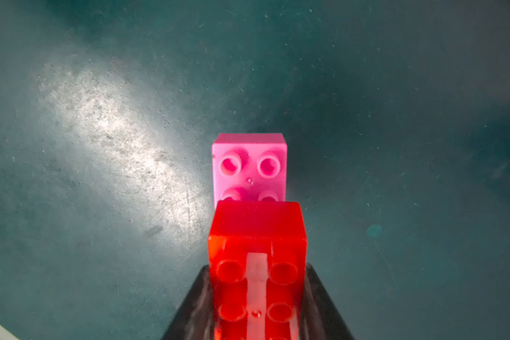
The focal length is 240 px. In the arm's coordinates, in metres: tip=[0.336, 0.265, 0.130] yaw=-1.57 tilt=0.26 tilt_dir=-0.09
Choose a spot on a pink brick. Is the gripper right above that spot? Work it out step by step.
Pink brick: pixel (248, 161)
Going straight down, the gripper lands at: (250, 280)
Gap right in the picture ~ -0.001 m
Gap up in the picture ~ 0.041 m
Picture right, in the arm's axes = (cos(yaw), sin(yaw)) = (cos(-1.57), sin(-1.57)) = (0.001, -1.000)
Picture up, in the arm's axes = (-sin(yaw), cos(yaw)) = (1.000, 0.001)
Move = gap right * picture right + gap up * picture up = -0.001 * (0.001, -1.000) + 0.041 * (1.000, 0.001) = (0.041, 0.001) m
Target = tip + move = (0.336, 0.265) + (0.041, 0.001) = (0.377, 0.266) m
Distance to move = sqrt(0.041**2 + 0.001**2) = 0.041 m
Lined up (within 0.02 m)? 0.041 >= 0.02, so no
